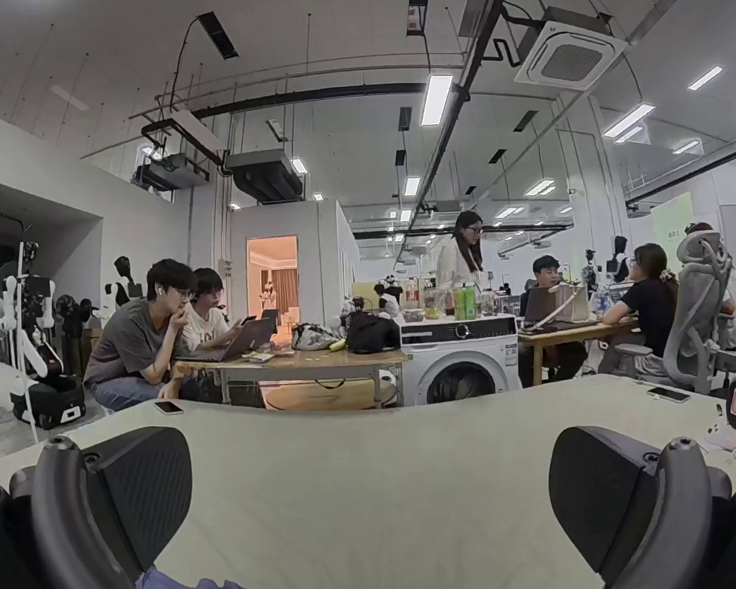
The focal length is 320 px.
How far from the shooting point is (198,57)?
417.3cm

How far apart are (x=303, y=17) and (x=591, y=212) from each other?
6.520 meters

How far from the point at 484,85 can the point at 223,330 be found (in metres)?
6.799

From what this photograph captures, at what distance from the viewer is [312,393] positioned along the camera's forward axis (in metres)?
1.846

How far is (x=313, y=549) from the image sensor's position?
41.2 centimetres

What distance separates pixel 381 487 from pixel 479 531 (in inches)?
9.48

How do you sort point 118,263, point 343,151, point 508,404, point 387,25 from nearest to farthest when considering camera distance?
1. point 508,404
2. point 118,263
3. point 387,25
4. point 343,151

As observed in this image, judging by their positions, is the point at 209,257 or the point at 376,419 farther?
the point at 209,257

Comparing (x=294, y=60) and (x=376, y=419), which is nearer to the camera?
(x=376, y=419)

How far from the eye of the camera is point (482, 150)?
8243 mm

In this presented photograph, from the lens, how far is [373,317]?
59.34 inches

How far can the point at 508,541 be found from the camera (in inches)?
15.21

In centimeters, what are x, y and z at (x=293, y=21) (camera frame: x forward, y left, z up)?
(374.9, 118.2, 424.7)

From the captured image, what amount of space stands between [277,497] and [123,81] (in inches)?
289.82

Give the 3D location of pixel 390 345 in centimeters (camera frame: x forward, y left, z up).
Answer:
(151.3, -10.7, -24.3)

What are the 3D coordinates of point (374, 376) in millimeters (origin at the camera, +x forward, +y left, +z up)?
(1509, -32, -391)

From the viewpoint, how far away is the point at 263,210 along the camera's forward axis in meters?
6.489

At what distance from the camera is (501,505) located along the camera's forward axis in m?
0.488

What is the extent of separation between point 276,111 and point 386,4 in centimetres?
357.4

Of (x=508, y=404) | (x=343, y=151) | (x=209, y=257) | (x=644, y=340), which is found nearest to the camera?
(x=508, y=404)

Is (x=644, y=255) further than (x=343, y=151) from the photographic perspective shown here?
No

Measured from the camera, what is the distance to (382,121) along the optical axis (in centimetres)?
698.9

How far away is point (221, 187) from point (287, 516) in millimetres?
6777
